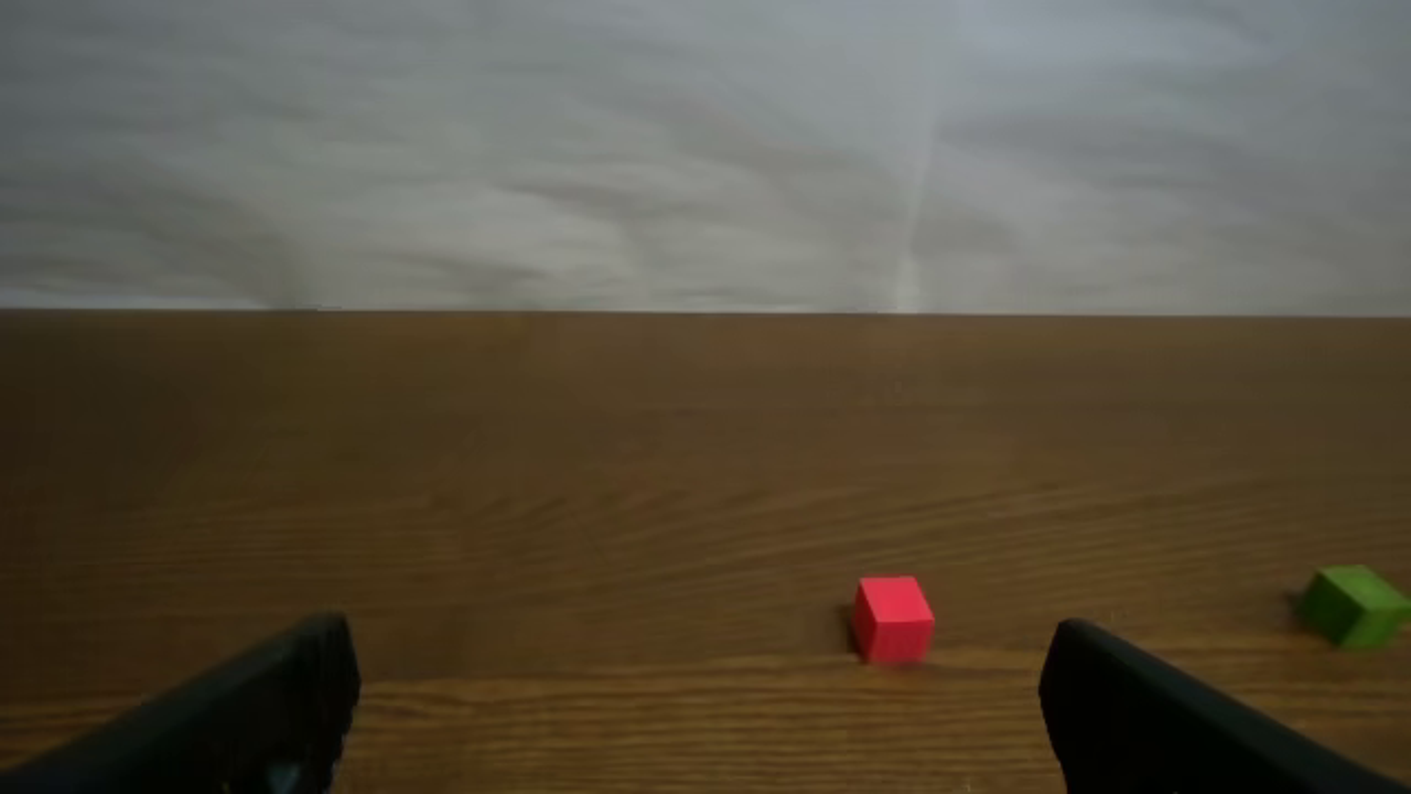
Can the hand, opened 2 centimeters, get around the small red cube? No.
